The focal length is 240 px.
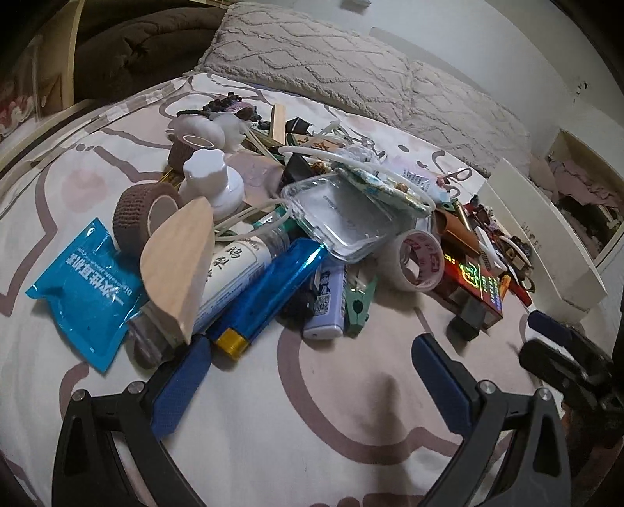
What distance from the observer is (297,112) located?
38.3 cm

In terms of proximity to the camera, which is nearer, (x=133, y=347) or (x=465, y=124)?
(x=133, y=347)

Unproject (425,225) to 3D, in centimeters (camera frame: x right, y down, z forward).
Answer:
(11.0, -4.1, 20.7)

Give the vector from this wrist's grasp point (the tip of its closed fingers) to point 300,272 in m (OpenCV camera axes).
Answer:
(-0.005, -0.033, 0.001)

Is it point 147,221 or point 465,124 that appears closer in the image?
point 147,221

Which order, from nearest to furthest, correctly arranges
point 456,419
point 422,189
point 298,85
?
point 456,419 → point 422,189 → point 298,85

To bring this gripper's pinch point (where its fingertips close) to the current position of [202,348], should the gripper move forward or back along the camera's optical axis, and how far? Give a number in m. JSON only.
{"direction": "back", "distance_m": 0.035}

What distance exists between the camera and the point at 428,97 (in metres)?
0.594

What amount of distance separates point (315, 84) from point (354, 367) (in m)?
0.677

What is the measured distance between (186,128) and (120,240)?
0.519 ft

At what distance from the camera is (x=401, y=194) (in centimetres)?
14.6

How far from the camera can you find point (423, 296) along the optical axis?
17.5cm

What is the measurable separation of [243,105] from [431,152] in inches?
15.78

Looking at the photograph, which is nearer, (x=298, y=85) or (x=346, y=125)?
(x=346, y=125)

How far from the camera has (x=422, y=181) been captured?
0.833 feet

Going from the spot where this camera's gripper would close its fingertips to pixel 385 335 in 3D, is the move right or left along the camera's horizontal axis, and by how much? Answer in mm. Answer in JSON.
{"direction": "right", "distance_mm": 49}

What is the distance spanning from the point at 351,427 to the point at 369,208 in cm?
14.7

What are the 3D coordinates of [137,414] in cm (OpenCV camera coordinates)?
(-5.4, 4.6, 5.0)

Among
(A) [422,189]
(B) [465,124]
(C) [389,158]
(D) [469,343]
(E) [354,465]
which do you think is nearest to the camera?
(E) [354,465]

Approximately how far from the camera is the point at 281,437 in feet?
0.290

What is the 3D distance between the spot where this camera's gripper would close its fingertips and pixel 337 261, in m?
0.048

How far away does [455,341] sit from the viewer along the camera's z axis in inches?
6.08

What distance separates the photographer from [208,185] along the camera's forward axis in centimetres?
13.4

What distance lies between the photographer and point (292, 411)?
0.324ft

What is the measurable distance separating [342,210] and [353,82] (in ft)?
2.002

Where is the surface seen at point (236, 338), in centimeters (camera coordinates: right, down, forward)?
(-3.4, 3.3, 10.5)

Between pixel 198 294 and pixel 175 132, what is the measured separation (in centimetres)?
21.6
